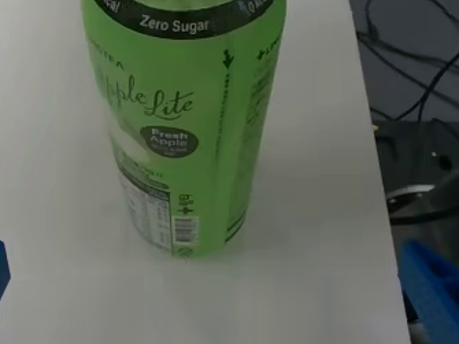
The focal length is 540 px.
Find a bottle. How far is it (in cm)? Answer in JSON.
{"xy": [182, 21], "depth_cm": 14.2}
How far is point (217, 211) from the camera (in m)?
0.233
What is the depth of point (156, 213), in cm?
23.2
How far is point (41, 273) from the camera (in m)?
0.268
